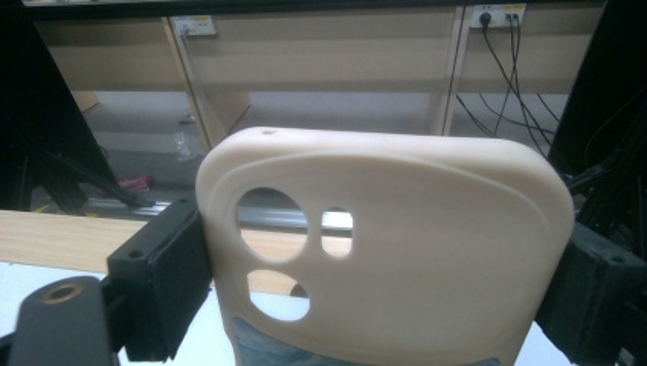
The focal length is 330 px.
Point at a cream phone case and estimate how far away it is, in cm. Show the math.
Position in the image: (428, 252)
Edge pixels: (208, 246), (565, 246)
Size in the image = 565 − 208 = 357 px
True size ≈ 8.1 cm
Distance from the camera = focal length × true size / size in the image = 330 × 8.1 / 357 = 7.5 cm
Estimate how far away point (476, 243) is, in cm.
7.0
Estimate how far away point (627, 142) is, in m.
0.913
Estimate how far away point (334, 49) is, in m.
1.381
